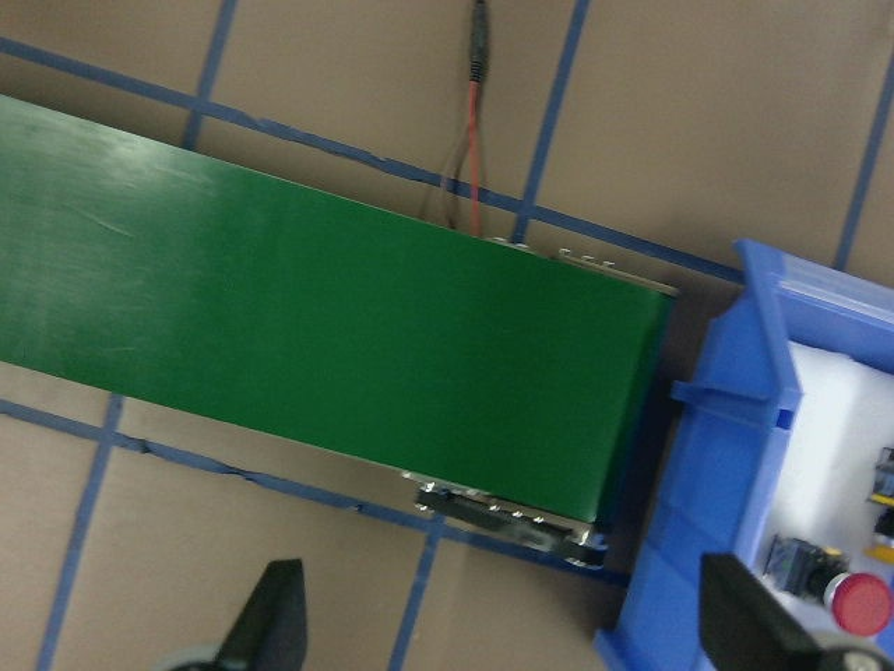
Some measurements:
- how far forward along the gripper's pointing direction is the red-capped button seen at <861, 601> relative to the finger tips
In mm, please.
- Still 210 mm.
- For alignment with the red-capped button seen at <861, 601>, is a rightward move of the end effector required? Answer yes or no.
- Yes.
